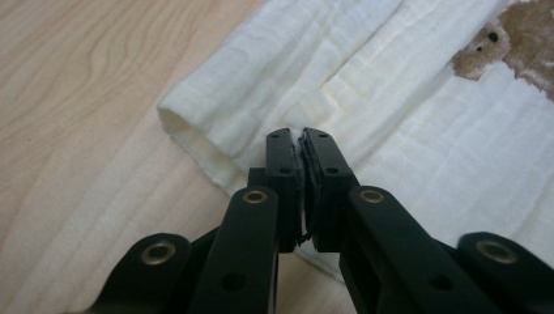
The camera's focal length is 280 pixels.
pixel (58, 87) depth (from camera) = 123mm
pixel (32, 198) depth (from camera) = 110mm
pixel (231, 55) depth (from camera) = 111mm
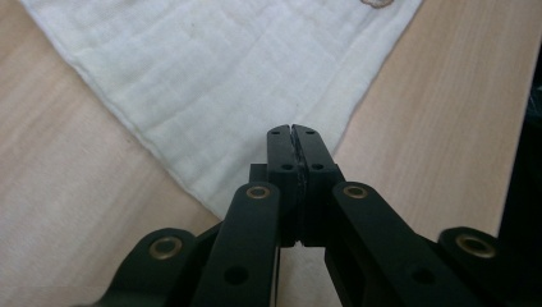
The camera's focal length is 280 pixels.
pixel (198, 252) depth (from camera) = 62mm
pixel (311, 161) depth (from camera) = 82mm
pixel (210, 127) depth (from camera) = 109mm
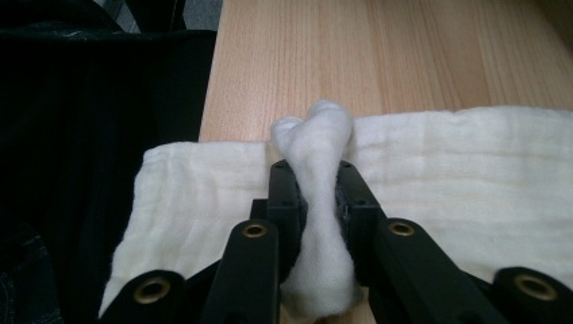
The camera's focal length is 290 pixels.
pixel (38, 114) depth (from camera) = 179mm
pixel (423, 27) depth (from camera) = 146mm
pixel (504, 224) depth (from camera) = 83mm
